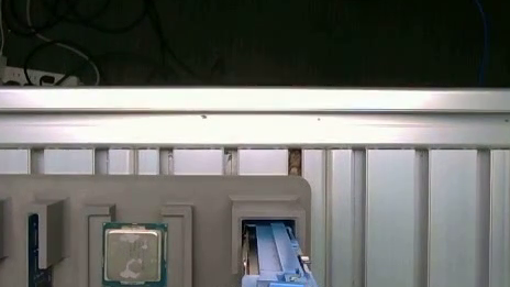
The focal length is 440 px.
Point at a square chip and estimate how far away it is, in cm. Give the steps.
Location: (134, 245)
Endpoints: (104, 254), (165, 255)
Apparent size = sqrt((165 - 104)^2 + (255 - 254)^2) = 61 px
Physical size: about 3.5 cm
Depth = focal length * physical size / apparent size = 440 * 3.5 / 61 = 25.2 cm
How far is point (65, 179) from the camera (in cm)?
25.9
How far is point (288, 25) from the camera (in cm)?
110.8
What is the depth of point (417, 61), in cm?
111.9
